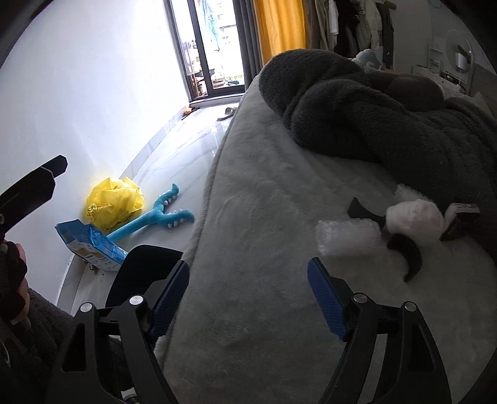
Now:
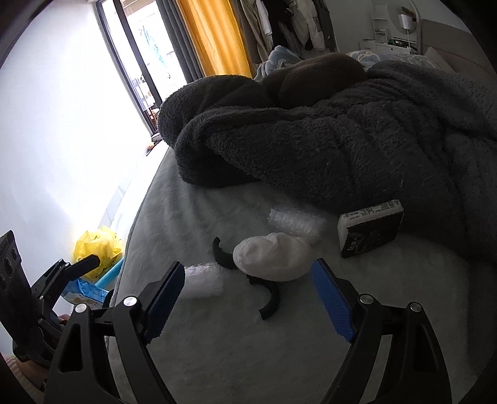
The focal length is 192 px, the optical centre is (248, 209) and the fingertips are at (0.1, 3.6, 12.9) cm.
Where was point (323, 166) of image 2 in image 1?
[437, 163]
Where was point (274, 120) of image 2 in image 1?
[402, 112]
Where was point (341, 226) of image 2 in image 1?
[450, 212]
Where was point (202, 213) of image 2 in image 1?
[320, 173]
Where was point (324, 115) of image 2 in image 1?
[429, 125]
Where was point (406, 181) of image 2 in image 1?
[480, 193]
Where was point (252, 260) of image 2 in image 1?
[424, 219]
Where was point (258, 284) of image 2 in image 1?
[394, 250]
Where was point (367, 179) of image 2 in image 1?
[460, 183]
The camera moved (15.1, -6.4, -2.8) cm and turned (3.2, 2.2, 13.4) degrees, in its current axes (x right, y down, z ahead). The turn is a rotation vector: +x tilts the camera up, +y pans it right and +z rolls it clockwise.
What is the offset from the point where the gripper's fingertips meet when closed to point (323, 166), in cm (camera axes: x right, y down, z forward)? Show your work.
Same point in image 1: (437, 163)
Lens distortion: too large to triangulate
Depth by eye ≈ 20.1 cm
Right of the camera ≈ 8.5 cm
Down from the camera ≈ -4.9 cm
From the fingertips = (right, down, depth) - fingertips = (8.5, -4.9, 20.1) - (0.1, 3.6, 12.9) = (8.4, -8.5, 7.2) cm
Between the fingers? no
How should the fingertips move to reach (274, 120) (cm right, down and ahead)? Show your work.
Same point in image 1: (402, 112)
Lens distortion: too large to triangulate
Depth by eye ≈ 23.1 cm
Right of the camera ≈ 3.4 cm
Down from the camera ≈ -11.7 cm
From the fingertips = (right, down, depth) - fingertips = (3.4, -11.7, 23.1) - (0.1, 3.6, 12.9) = (3.3, -15.3, 10.2) cm
Between the fingers? no
